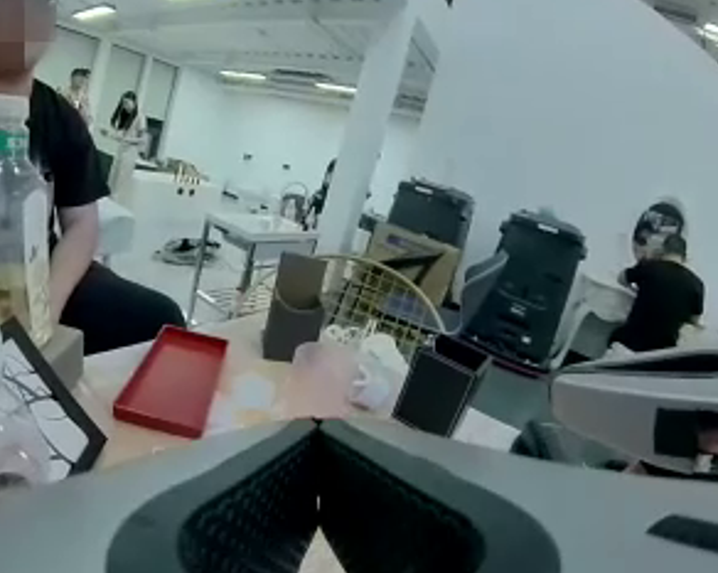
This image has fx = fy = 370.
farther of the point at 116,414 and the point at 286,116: The point at 286,116
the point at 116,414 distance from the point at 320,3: 12.8 feet
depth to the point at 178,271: 9.7 feet
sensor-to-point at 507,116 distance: 9.4 feet
